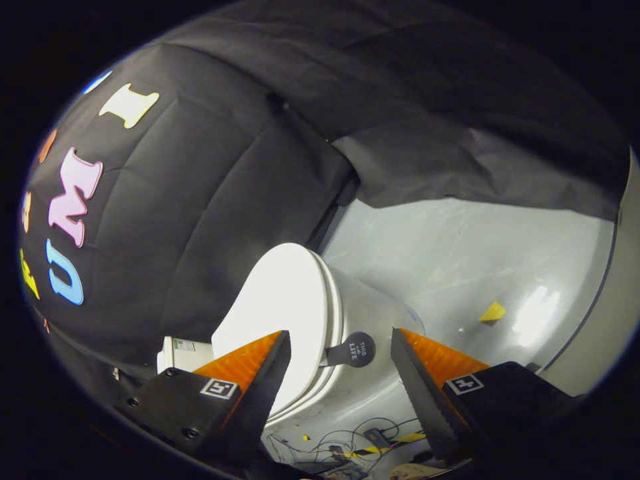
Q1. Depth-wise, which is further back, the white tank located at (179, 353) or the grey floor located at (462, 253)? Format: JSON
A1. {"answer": "grey floor"}

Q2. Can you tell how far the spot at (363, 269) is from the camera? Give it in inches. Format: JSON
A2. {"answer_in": 28.9}

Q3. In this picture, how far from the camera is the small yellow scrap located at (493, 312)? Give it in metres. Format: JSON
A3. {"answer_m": 0.356}

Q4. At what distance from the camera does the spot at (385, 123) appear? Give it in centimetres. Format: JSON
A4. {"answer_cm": 56.4}

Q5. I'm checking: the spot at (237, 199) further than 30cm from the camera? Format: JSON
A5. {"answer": true}

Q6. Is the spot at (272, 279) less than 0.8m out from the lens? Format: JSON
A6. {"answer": true}

